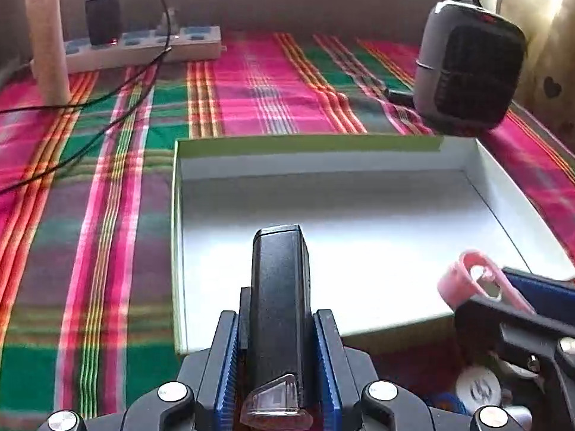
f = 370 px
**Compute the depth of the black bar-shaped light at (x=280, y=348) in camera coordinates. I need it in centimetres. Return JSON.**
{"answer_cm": 10.2}

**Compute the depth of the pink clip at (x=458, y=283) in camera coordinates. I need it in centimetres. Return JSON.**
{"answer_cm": 12.6}

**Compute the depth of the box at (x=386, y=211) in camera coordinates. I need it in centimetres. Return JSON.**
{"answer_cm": 24.9}

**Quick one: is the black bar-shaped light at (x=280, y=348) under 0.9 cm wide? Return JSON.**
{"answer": false}

